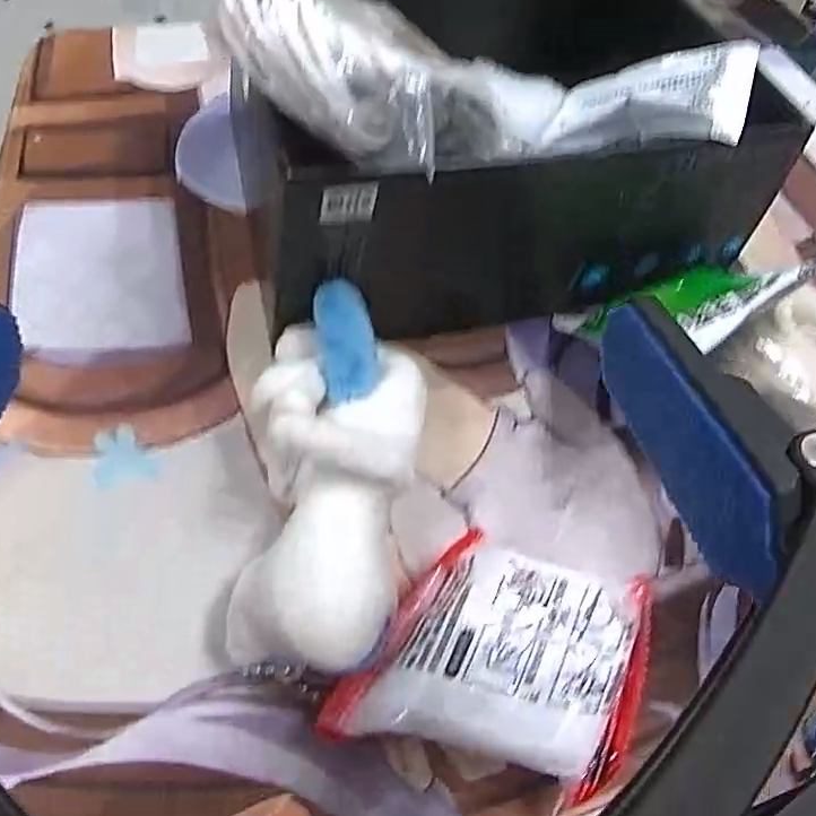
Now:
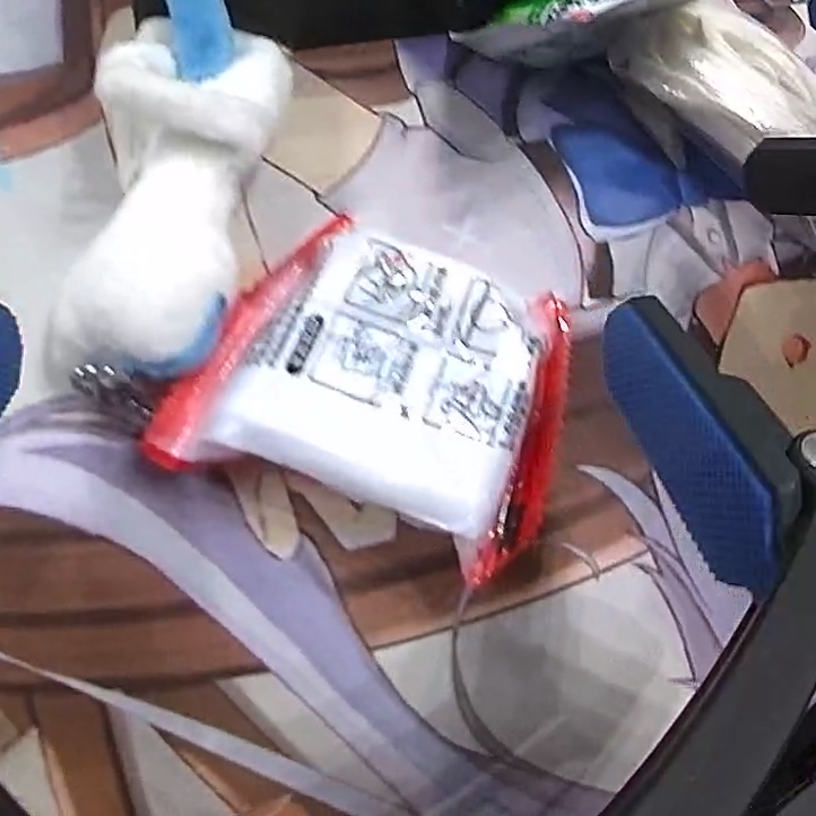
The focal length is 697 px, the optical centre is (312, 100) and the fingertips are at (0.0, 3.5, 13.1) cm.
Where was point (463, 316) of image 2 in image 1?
[578, 618]
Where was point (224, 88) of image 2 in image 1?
[380, 427]
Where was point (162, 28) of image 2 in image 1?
[307, 340]
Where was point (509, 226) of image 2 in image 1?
[602, 509]
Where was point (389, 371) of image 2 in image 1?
[523, 666]
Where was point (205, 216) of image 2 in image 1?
[365, 542]
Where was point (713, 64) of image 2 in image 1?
[781, 346]
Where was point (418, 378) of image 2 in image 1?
[545, 669]
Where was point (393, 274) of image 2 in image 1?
[526, 589]
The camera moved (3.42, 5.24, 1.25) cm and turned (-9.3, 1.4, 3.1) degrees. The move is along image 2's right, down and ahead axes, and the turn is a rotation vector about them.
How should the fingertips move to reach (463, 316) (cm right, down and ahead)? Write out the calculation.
Match in image 1: (578, 618)
Lens distortion: too large to triangulate
Estimated depth ≈ 12.0 cm
Right of the camera ≈ 2.7 cm
Down from the camera ≈ 3.9 cm
From the fingertips = (right, down, depth) − fingertips = (2.7, 3.9, 12.0) − (0.0, 3.5, 13.1) = (2.7, 0.4, -1.1) cm
Would closing now pinch that exact spot? maybe
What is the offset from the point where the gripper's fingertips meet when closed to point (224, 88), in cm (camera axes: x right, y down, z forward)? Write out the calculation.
Match in image 1: (380, 427)
Lens distortion: too large to triangulate
Estimated depth ≈ 14.7 cm
Right of the camera = (x − centre x) × depth ÷ focal length = (224 − 312) × 14.7 ÷ 697 = -1.9 cm
Down from the camera = (y − centre y) × depth ÷ focal length = (88 − 100) × 14.7 ÷ 697 = -0.3 cm
From the fingertips = (right, down, depth) − fingertips = (-1.9, -0.3, 14.7) − (0.0, 3.5, 13.1) = (-1.9, -3.8, 1.6) cm
Would closing now pinch that exact spot? no
